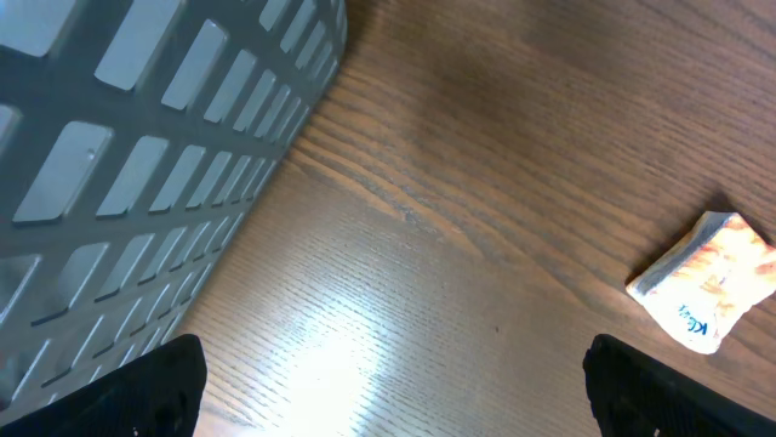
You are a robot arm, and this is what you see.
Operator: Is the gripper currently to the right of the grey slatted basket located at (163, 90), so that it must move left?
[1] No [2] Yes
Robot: [2] Yes
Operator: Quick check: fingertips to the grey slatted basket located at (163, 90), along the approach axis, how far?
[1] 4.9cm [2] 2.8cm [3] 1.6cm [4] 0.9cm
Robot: [1] 4.9cm
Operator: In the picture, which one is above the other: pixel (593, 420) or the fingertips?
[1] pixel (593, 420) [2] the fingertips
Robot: [2] the fingertips
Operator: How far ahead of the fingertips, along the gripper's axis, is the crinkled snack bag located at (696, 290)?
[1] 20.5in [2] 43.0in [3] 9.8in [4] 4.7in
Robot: [4] 4.7in
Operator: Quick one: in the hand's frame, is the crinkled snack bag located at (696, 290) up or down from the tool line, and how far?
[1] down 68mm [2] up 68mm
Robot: [1] down 68mm
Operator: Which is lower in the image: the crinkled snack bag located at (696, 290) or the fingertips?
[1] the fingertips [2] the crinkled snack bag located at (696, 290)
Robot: [1] the fingertips
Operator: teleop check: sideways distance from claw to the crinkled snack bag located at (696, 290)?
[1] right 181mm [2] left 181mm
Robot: [1] right 181mm
